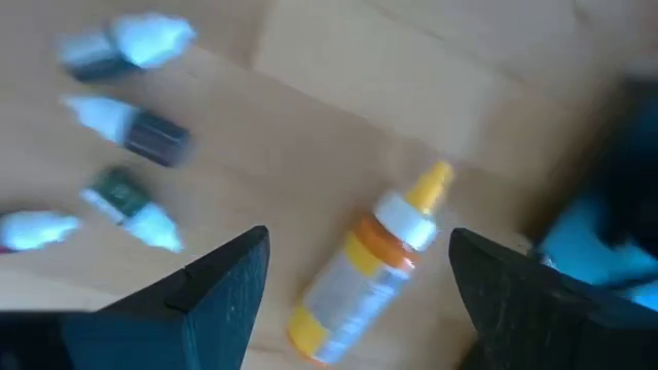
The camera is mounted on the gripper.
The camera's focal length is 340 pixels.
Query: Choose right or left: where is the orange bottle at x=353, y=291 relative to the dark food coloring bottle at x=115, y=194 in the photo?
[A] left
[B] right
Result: B
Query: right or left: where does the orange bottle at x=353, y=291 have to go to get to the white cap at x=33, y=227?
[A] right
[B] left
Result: B
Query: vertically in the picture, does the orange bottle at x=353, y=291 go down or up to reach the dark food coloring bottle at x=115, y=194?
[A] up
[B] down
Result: A
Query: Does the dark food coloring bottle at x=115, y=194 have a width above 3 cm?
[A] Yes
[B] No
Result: B
